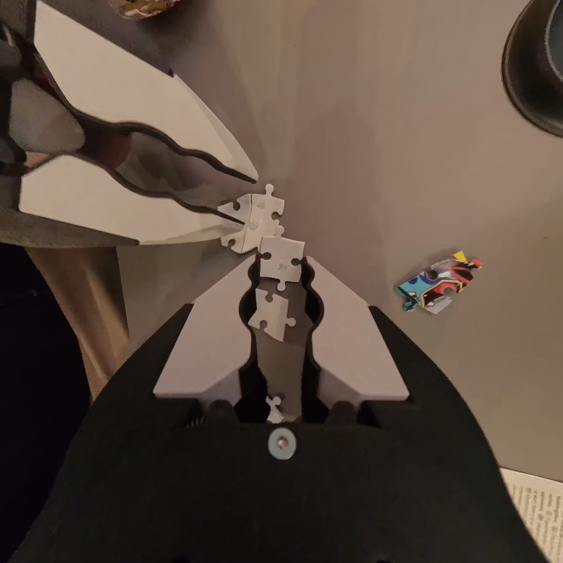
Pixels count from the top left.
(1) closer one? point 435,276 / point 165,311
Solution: point 435,276
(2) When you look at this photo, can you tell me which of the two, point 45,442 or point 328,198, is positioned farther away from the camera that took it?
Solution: point 45,442
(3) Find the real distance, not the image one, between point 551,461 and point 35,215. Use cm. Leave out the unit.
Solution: 27.0
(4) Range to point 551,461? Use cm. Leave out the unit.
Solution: 12.5
